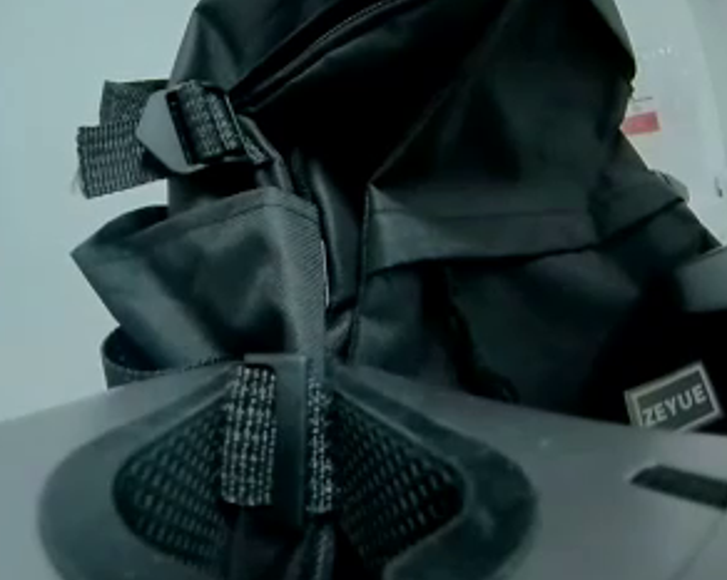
[request] depth of the spot at (31, 250)
Tell me briefly.
[reply] Close to 50.9 centimetres.
[request] Distance of the spot at (18, 38) from the lens? Tell me briefly.
[reply] Estimated at 40.0 centimetres.
[request] The spot at (83, 290) to the spot at (28, 280), how far? Tell me briefly.
[reply] Just about 10.7 centimetres.
[request] How far does the spot at (83, 290) lie from the point of view of this shot? Tell me briefly.
[reply] 56.9 centimetres from the camera.
[request] Straight-line distance, the spot at (31, 250) to the spot at (18, 38)? Answer in a sentence.
[reply] I'd say 42.1 centimetres.
[request] what is distance of the spot at (33, 78) to the camera
Tell me briefly.
[reply] About 43.6 centimetres.
